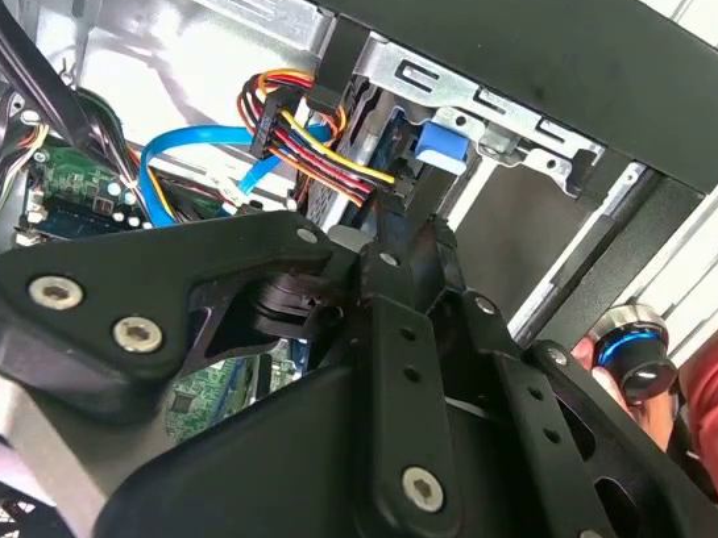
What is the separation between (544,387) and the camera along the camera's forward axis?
0.314ft

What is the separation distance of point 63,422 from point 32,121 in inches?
10.02

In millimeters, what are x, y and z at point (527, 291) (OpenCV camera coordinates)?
(65, 9, 200)

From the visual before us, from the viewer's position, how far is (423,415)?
0.243ft

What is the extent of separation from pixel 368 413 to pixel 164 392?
2.7cm

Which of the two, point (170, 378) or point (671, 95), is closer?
point (170, 378)

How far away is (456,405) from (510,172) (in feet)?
0.702

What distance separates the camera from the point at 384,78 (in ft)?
0.476

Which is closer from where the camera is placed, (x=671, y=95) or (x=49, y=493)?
(x=49, y=493)

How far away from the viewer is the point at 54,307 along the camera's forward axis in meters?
0.067

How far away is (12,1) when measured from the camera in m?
0.224

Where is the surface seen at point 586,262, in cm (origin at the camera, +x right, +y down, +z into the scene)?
(8.1, -0.2, 18.3)

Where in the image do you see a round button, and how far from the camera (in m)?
(629, 363), 0.400 m

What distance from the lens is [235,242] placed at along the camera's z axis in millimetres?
97

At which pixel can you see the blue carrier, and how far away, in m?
[432,146], 0.168 m

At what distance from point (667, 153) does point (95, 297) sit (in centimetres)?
16.2

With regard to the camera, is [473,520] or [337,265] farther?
[337,265]

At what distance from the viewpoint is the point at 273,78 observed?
7.41 inches

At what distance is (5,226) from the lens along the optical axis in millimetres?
340
